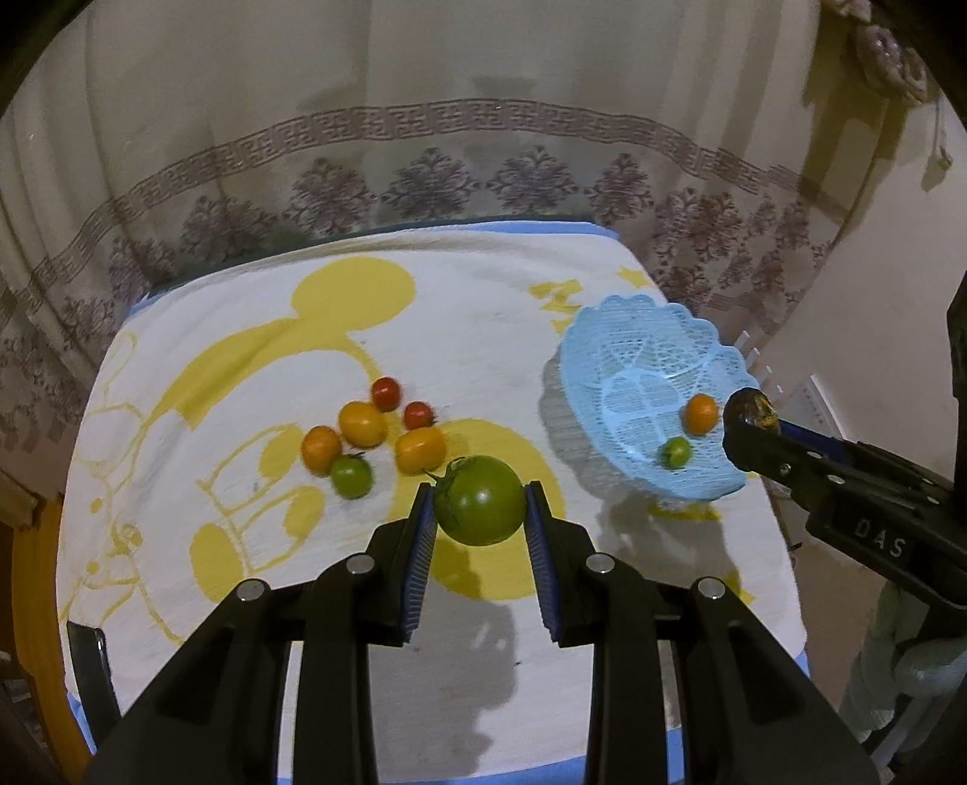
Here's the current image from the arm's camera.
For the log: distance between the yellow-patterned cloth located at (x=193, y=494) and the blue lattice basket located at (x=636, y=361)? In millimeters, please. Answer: Approx. 459 millimeters.
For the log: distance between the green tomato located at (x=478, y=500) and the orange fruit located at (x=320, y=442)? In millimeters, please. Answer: Approx. 206 millimeters.
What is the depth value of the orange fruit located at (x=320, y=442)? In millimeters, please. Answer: Approx. 274 millimeters.
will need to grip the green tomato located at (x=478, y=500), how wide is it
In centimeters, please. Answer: Approx. 2.9 centimeters.
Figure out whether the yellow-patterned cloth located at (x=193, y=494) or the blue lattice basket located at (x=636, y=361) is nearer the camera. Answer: The yellow-patterned cloth.
